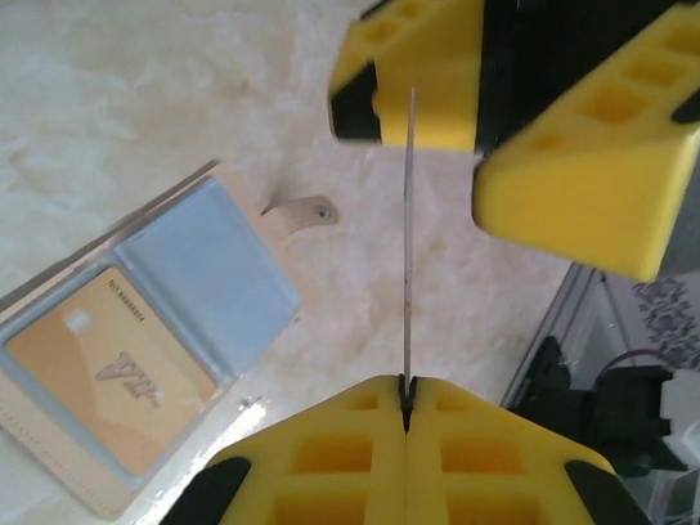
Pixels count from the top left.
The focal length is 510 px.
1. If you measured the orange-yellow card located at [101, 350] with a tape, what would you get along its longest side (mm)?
84
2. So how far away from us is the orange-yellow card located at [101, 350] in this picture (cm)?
23.1
